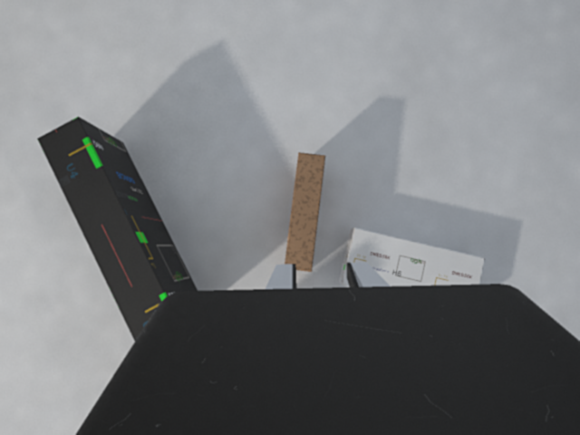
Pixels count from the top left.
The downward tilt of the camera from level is 85 deg.
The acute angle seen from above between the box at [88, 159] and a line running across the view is 62 deg.
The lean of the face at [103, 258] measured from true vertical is 90 deg.
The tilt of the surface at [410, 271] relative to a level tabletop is 0 deg.
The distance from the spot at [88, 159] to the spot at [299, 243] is 0.137 meters.
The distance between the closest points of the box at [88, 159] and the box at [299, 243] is 0.066 meters.
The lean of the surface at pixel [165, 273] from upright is 0 deg.
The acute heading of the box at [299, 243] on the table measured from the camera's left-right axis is 83 deg.
